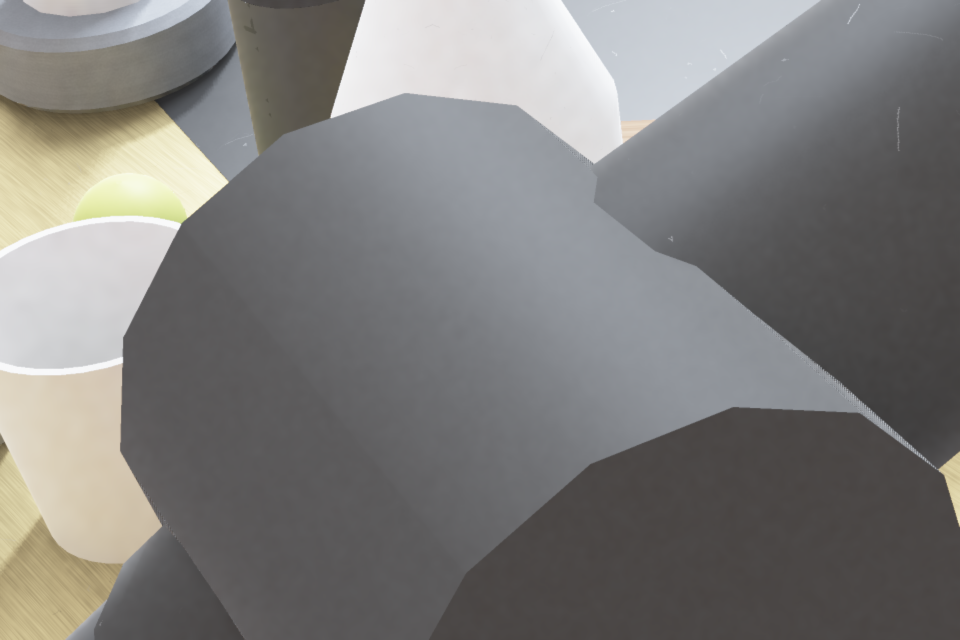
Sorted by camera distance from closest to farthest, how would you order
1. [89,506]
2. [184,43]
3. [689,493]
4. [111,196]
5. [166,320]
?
[689,493] → [166,320] → [89,506] → [111,196] → [184,43]

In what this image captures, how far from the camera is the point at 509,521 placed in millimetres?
375

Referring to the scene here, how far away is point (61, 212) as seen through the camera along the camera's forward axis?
106.0 cm

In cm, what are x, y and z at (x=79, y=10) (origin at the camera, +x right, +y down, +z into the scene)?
(-16.4, -12.6, 111.7)

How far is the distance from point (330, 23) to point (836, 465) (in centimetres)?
55.8

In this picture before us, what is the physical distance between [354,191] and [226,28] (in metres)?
0.71

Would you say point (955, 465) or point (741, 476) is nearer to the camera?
point (741, 476)

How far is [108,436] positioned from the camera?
32.94 inches

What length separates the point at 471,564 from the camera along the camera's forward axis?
14.71 inches

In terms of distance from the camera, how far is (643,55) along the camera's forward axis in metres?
1.10

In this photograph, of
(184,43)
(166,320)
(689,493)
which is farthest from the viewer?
(184,43)

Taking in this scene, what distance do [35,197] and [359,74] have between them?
1.327ft

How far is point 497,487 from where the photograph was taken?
0.38m

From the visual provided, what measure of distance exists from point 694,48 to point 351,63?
1.385 ft

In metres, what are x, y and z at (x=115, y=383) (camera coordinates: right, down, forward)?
(-0.110, 0.019, 0.823)

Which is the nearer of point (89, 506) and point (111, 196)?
point (89, 506)

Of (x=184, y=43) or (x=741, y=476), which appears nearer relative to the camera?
(x=741, y=476)

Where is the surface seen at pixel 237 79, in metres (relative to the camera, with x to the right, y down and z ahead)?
(-0.100, -0.099, 1.130)

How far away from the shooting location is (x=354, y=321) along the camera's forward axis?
41.8cm

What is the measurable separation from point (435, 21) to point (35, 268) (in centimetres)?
25.6

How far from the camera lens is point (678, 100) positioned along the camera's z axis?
1.07m

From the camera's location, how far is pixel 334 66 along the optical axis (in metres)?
0.94

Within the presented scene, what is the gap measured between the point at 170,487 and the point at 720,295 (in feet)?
0.32
